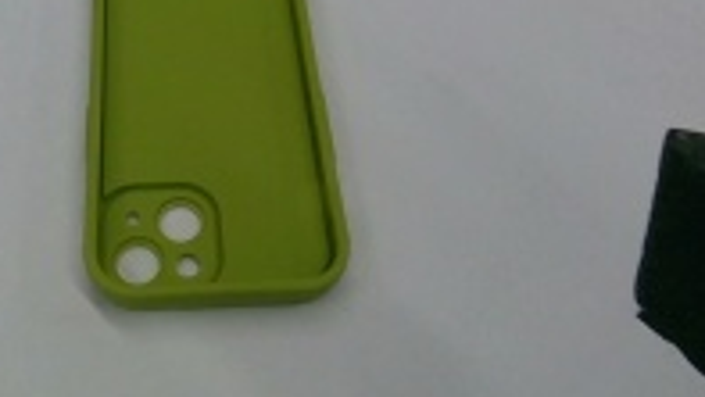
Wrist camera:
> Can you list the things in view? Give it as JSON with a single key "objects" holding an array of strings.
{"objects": ["green phone case", "dark object at the right edge, probably part of the gripper", "plain white or light grey surface"]}
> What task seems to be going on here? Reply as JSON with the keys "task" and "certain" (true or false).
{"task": "possibly approaching or picking up the green phone case", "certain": false}
> Is the case at pixel 212,112 more distant from the camera than 130 mm?
Yep
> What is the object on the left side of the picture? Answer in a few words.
A green phone case
> How far is the spot at 445,16 located from the spot at 699,237?
215 mm
